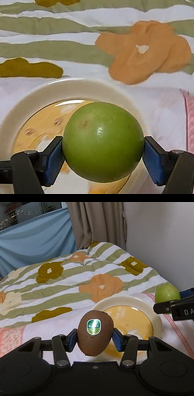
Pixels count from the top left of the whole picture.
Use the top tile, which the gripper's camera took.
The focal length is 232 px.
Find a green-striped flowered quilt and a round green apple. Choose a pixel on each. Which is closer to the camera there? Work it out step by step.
Green-striped flowered quilt: pixel (99, 20), depth ≈ 75.6 cm
Round green apple: pixel (103, 142), depth ≈ 11.3 cm
Depths: 11.3 < 75.6
Answer: round green apple
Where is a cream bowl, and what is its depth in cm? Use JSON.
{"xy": [24, 107], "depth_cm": 31.3}
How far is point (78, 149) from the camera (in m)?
0.116
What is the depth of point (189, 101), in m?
0.320
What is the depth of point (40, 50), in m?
0.707
